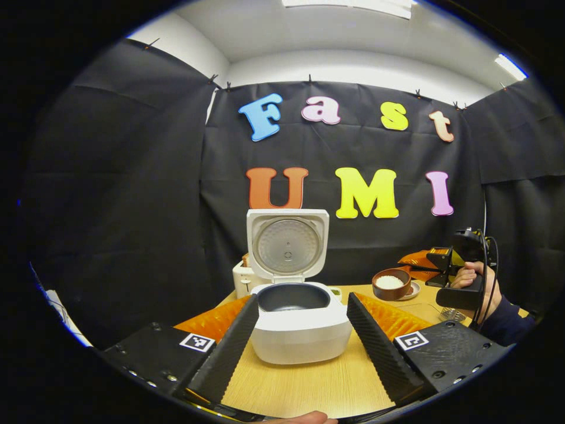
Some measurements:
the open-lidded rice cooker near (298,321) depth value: 292 millimetres
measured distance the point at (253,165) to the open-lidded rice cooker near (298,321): 862 millimetres
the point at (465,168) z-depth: 742 millimetres
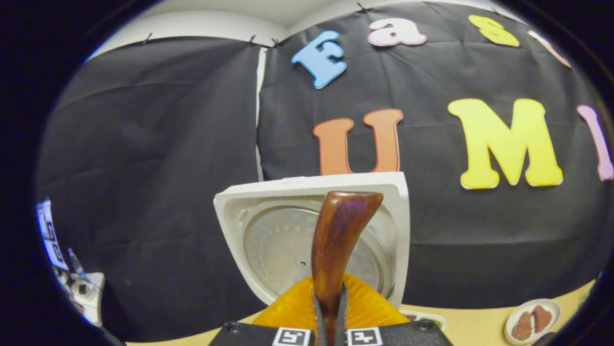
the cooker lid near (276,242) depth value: 180 millimetres
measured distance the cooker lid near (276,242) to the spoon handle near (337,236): 115 millimetres
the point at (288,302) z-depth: 85 millimetres
